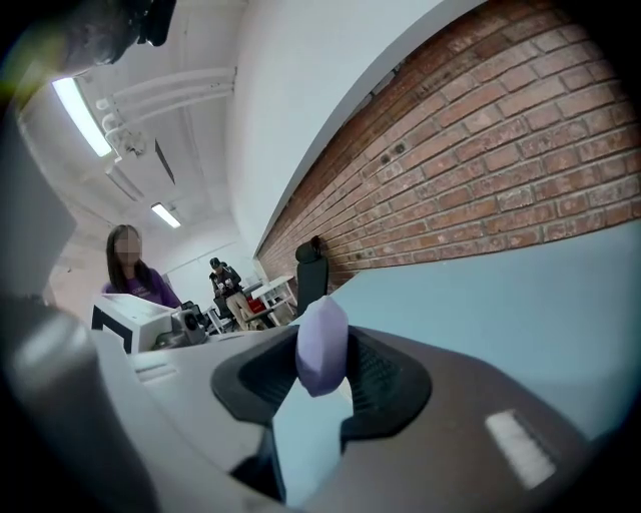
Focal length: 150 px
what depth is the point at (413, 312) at Looks like 34.1 cm.
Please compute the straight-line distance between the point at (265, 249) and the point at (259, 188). It's about 165.7 cm.
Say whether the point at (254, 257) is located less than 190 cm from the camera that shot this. No.
